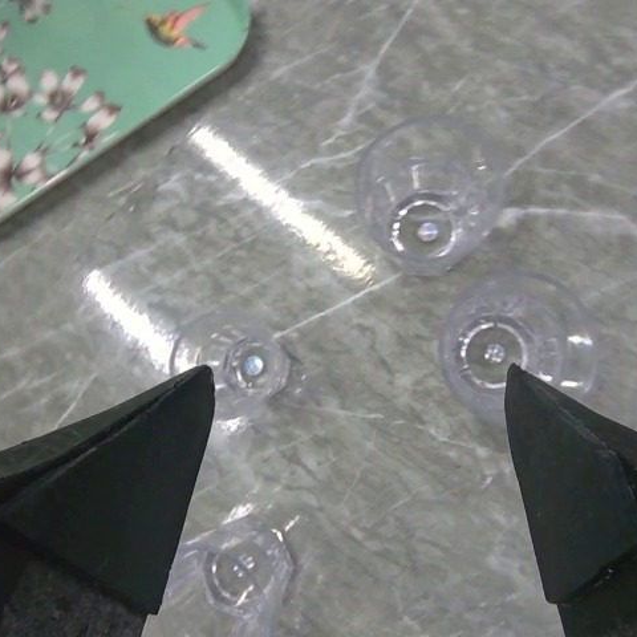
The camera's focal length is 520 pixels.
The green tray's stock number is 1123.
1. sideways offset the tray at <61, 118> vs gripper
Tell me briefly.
24.3 centimetres to the left or so.
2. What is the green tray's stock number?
1123
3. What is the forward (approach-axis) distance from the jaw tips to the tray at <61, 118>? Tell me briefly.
29.5 centimetres along the approach axis.
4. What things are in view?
Clear cups, a green patterned tray, a grey marbled surface and two dark gripper fingers.
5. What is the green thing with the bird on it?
A floral tray
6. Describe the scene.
Several clear, see-through cups stand or lie on a grey marbled surface with white veins and bright light reflections. A decorated item pokes in at the top left corner. Two dark gripper fingers reach in from the lower left and right.
